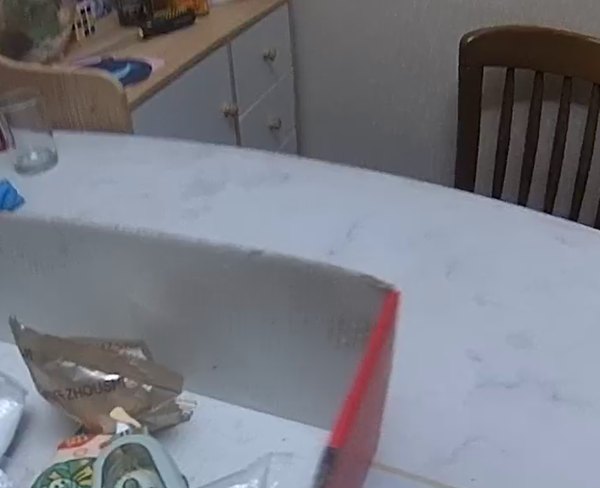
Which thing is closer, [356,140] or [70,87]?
[70,87]

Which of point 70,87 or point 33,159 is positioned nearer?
point 33,159

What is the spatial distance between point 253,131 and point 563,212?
603 millimetres

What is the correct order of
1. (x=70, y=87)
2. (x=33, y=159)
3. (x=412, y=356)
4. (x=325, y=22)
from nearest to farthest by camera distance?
(x=412, y=356) → (x=33, y=159) → (x=70, y=87) → (x=325, y=22)

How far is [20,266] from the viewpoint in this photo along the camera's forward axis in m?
0.356

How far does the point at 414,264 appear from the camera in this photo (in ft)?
1.575

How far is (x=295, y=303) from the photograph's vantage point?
30.5 cm

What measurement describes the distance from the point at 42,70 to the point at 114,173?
19.1 cm

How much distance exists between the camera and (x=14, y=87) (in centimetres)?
70.1

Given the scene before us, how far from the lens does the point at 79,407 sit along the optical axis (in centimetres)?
29.9

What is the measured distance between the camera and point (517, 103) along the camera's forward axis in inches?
42.70

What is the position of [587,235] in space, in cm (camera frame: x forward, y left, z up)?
(52.1, -25.6, 1.9)

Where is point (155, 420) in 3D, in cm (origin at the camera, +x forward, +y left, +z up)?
(33.5, 7.9, -9.8)

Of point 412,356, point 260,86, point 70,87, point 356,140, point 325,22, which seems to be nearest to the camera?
point 412,356

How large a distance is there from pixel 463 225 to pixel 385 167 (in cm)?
79.6

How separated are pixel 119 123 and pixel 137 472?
0.517 m

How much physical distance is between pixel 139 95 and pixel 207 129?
0.626 ft

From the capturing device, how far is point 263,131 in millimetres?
1125

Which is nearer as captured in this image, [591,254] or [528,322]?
[528,322]

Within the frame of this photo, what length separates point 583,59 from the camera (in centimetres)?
97.9

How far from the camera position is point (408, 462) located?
332mm

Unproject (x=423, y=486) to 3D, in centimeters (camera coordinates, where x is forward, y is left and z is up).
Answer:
(31.8, -7.1, -12.5)

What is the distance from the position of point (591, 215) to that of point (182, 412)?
1.022 m
